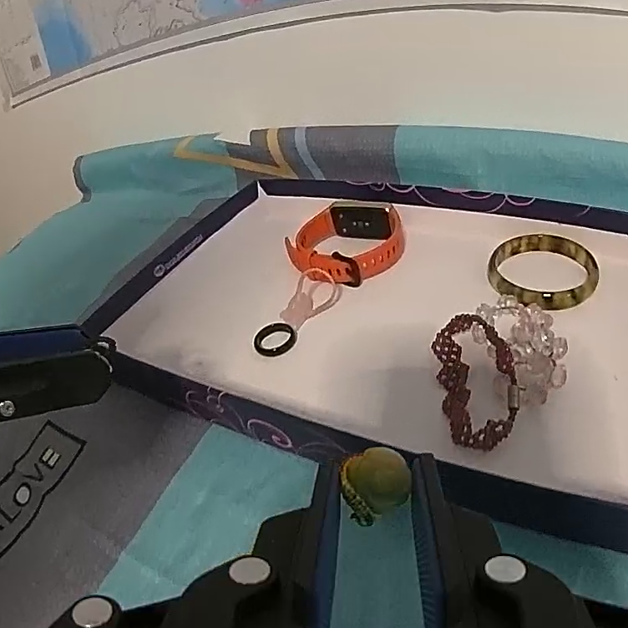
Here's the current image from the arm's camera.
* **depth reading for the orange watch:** 32 centimeters.
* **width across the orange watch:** 7 centimeters.
